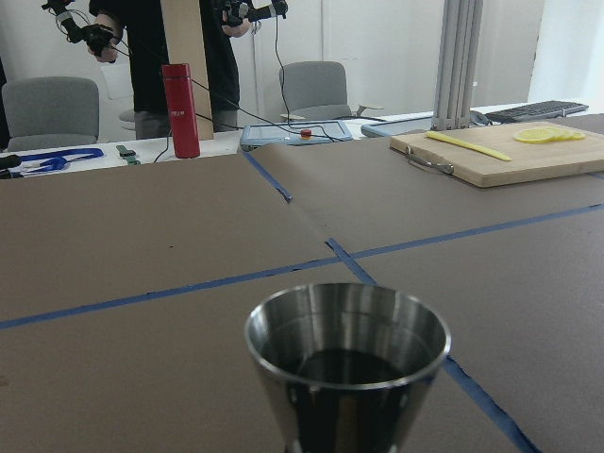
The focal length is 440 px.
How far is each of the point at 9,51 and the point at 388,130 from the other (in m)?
1.918

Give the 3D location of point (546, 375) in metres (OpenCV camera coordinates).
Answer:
(0.143, 0.085, 0.255)

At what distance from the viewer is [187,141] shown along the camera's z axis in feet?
3.583

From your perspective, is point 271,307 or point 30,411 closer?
point 271,307

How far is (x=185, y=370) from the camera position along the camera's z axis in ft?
0.879

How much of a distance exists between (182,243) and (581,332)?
337 mm

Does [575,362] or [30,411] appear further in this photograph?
[575,362]

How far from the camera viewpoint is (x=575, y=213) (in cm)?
46.9

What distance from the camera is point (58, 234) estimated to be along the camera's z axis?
0.456 metres

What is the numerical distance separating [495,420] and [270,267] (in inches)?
8.30

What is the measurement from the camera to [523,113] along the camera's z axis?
1.449 m

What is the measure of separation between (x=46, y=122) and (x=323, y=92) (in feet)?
4.657

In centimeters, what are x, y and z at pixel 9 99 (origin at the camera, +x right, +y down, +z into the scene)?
(-129.1, -57.1, 192.6)

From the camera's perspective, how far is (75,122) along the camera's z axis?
1.958 metres

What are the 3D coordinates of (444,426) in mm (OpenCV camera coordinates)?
(73, 101, 225)

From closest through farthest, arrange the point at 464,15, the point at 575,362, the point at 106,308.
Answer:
the point at 575,362 < the point at 106,308 < the point at 464,15

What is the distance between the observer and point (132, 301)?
33.8 cm

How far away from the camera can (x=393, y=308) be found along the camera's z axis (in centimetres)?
19.1

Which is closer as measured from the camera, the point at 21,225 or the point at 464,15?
the point at 21,225

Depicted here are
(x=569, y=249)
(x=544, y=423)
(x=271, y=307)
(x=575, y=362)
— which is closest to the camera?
(x=271, y=307)

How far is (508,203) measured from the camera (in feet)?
1.638

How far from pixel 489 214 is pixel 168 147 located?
3.187ft

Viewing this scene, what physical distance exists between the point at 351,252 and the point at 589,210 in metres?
0.278
